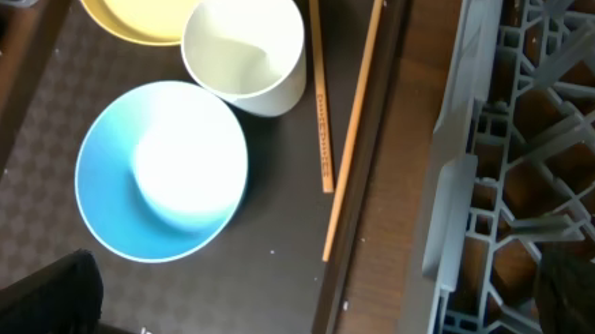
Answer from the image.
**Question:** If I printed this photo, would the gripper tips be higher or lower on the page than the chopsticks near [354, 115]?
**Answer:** lower

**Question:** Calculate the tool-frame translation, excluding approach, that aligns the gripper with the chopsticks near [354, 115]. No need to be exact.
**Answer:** right by 3 centimetres, down by 6 centimetres

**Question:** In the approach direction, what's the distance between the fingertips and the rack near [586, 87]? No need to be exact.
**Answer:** 21 centimetres

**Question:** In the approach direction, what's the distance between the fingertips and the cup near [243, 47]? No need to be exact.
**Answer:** 26 centimetres

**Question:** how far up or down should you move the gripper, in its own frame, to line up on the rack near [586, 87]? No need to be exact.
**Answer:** down by 3 centimetres

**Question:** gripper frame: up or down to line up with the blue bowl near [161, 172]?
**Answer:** down

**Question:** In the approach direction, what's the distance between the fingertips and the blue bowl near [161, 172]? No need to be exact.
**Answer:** 22 centimetres

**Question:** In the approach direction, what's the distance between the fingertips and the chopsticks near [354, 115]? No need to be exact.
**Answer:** 23 centimetres

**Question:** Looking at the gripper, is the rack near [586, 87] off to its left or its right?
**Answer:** right

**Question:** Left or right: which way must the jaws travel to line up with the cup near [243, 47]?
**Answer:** left

